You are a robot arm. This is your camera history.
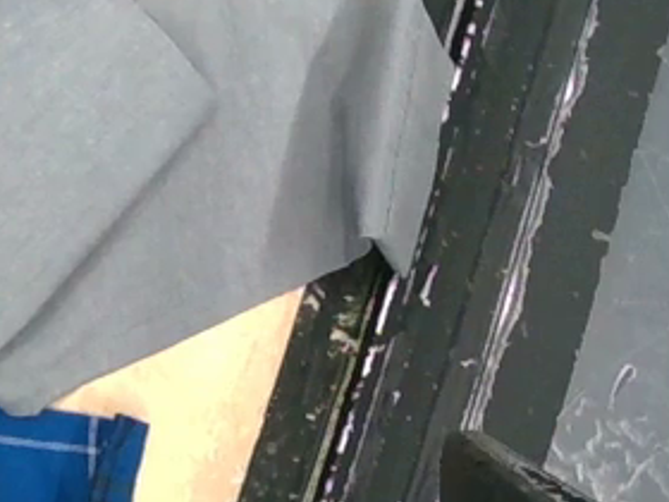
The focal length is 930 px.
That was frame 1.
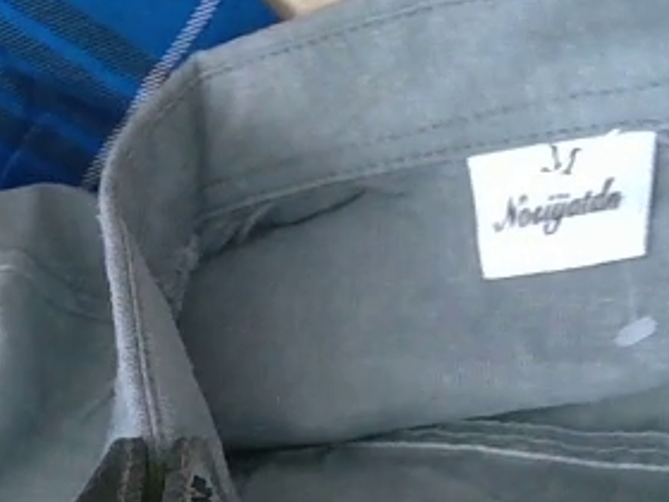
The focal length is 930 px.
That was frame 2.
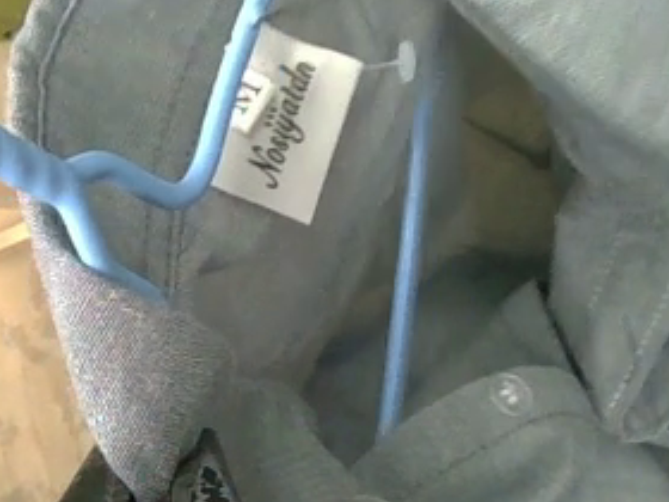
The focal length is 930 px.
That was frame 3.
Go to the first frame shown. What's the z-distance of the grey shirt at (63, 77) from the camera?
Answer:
Estimated at 35.8 centimeters.
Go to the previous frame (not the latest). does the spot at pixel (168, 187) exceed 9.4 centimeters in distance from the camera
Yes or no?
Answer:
Yes.
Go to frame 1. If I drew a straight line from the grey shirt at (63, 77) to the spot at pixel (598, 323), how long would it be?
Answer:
Approximately 29.5 centimeters.
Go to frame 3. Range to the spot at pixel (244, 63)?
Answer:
Maybe 16.7 centimeters.
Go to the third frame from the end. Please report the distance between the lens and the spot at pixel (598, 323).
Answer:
Its depth is about 49.3 centimeters.
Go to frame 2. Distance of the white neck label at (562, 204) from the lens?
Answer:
About 16.7 centimeters from the camera.
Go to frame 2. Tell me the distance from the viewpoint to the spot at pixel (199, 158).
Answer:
Somewhere near 17.9 centimeters.
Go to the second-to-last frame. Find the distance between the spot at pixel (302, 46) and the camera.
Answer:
Roughly 17.0 centimeters from the viewpoint.
